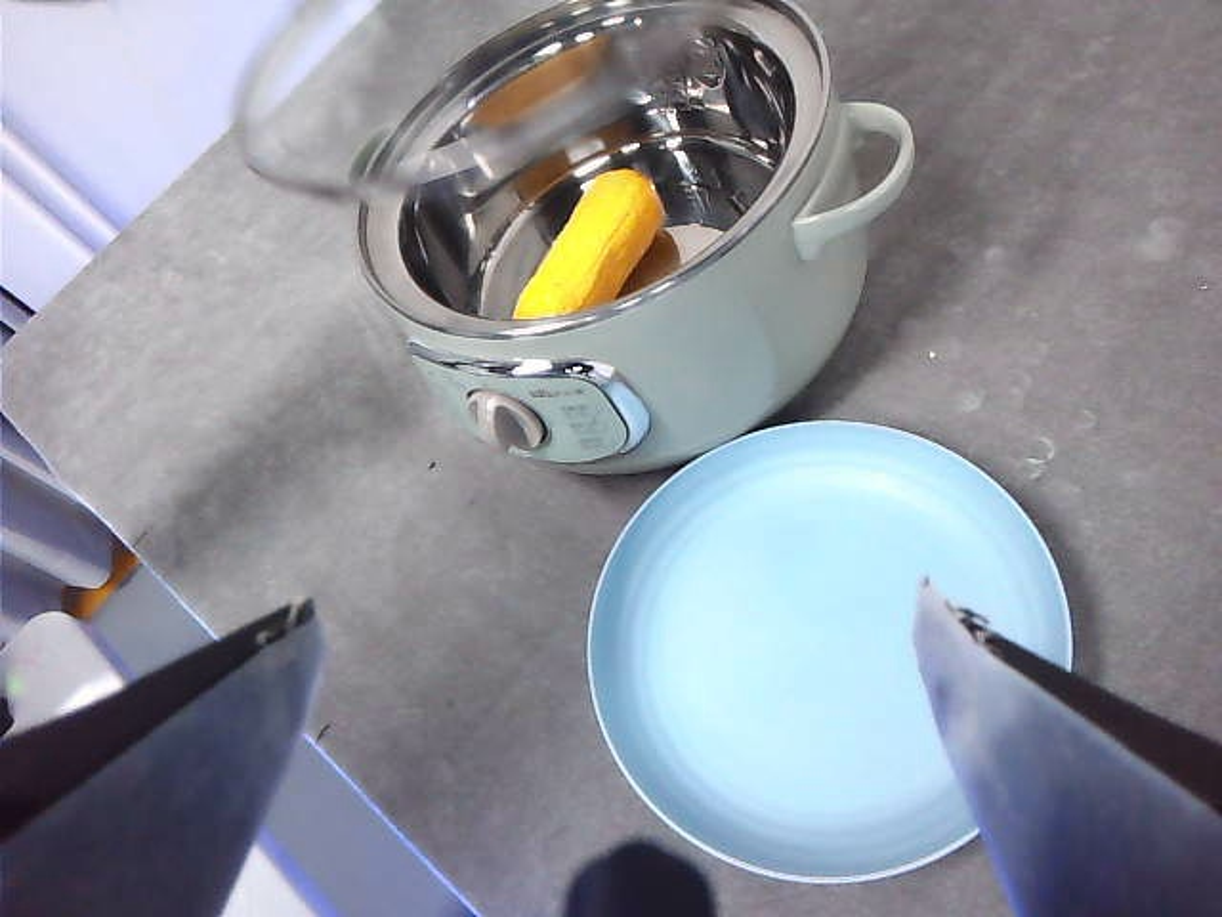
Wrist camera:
Turn the image a quarter turn counterclockwise. Which of the yellow corn seen at (613, 224) or the knob seen at (506, 425) would then be further left?
Options: the knob | the yellow corn
=> the yellow corn
If objects were handed over in order from the top of the image to the bottom, which of the yellow corn seen at (613, 224) or the knob seen at (506, 425) would be handed over first?
Options: the knob | the yellow corn
=> the yellow corn
